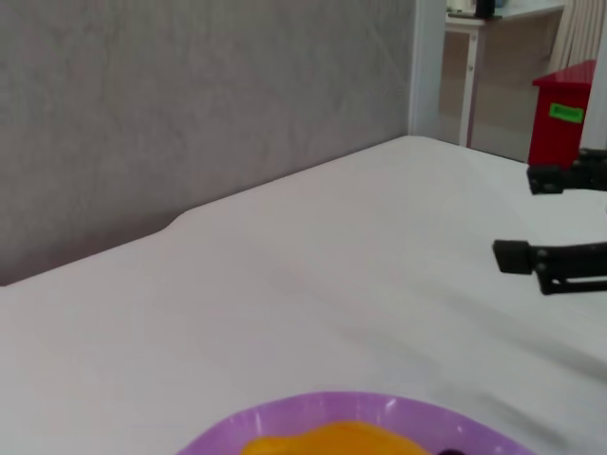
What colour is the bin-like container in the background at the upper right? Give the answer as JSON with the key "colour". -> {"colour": "red"}
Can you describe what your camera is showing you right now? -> I'm looking across a white tabletop that runs along a grey wall or partition, with my dark gripper fingers reaching in from the right. At the bottom edge is part of a rounded dish with something inside it. In the background there are a white table and a bin-like container with a label on it.
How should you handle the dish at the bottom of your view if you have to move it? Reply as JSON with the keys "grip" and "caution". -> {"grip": "pinch the rim between the two fingers", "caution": "keep it level so the contents do not spill out"}
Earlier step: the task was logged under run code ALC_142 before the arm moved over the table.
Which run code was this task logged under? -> ALC_142
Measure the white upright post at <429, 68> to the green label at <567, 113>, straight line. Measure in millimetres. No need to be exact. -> 723 mm.
